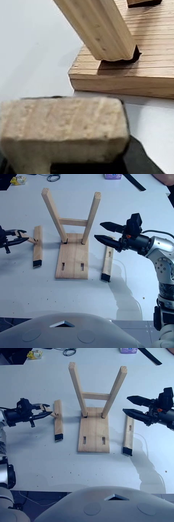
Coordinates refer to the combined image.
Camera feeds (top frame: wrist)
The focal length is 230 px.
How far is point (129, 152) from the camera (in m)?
0.071
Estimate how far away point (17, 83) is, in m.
0.298
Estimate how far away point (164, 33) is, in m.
0.219
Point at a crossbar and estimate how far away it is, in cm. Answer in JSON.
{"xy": [60, 121], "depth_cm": 5.8}
